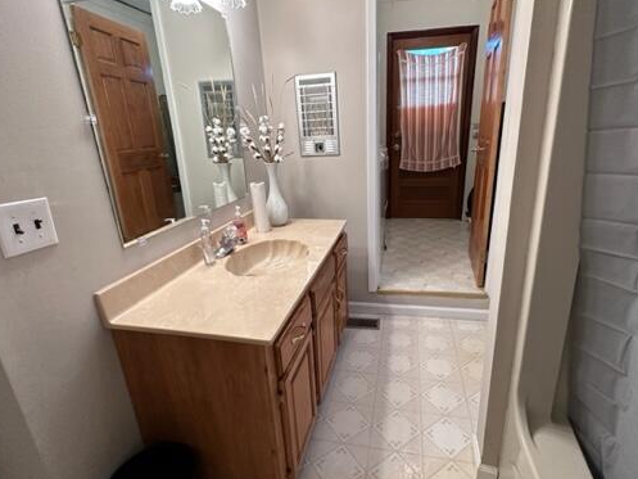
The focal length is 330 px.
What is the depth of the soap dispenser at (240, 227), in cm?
183.5
